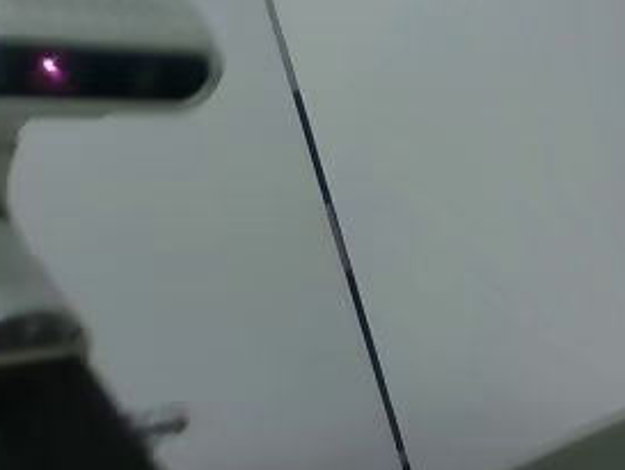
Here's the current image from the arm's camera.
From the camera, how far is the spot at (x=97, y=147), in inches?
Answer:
32.1
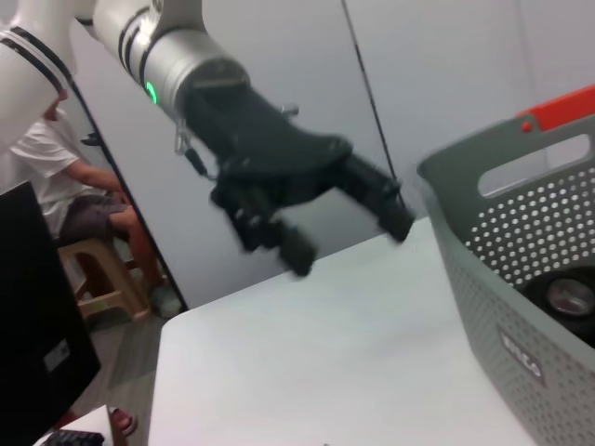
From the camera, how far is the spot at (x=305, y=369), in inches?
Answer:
23.7
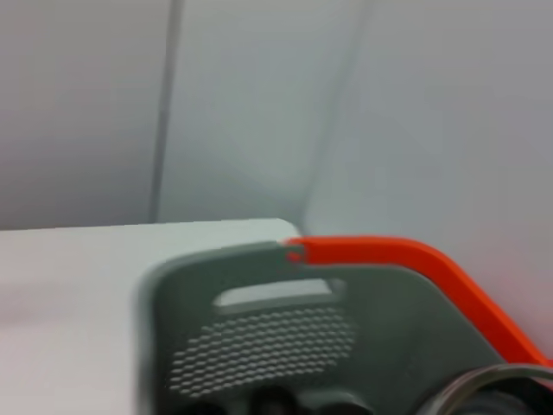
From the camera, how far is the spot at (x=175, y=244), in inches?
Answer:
26.5
